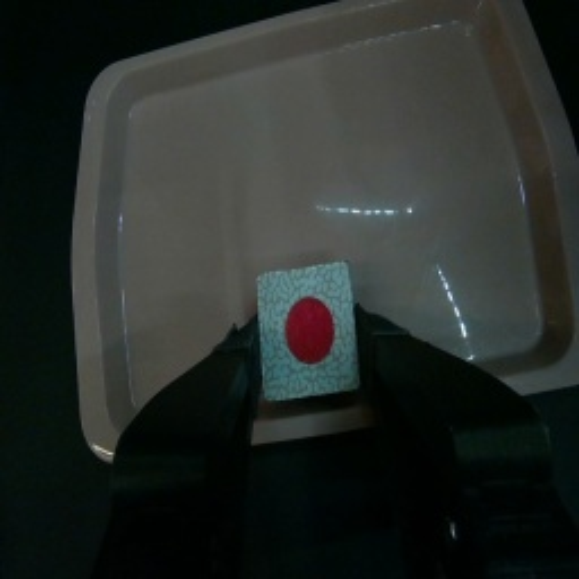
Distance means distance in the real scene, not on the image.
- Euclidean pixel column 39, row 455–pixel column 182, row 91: 14.9cm
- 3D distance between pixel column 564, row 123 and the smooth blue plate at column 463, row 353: Not in the image
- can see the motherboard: False
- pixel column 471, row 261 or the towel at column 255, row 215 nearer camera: Not in view
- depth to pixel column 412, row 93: 17.9cm
